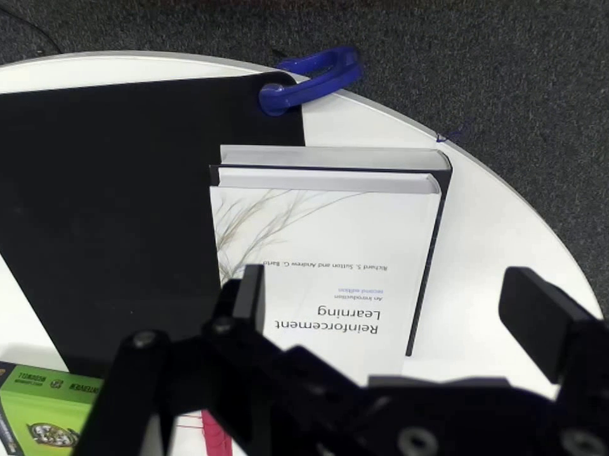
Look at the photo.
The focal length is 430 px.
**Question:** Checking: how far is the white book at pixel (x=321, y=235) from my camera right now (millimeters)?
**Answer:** 372 mm

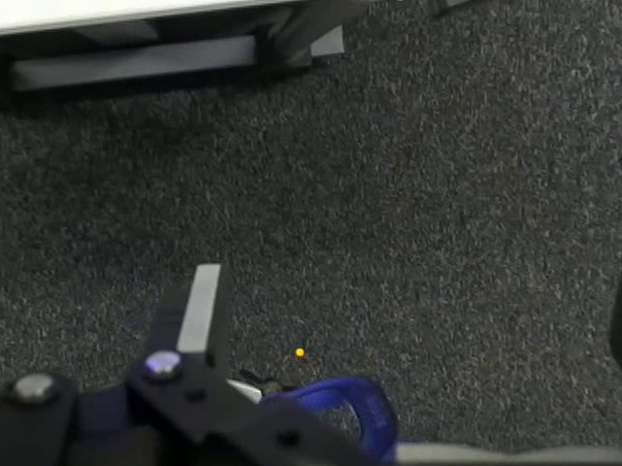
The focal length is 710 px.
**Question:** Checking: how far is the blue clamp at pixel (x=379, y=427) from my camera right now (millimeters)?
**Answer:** 451 mm

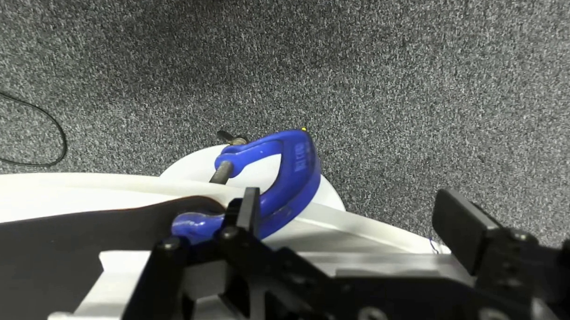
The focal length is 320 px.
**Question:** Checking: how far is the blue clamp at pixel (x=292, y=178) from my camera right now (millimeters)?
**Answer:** 193 mm

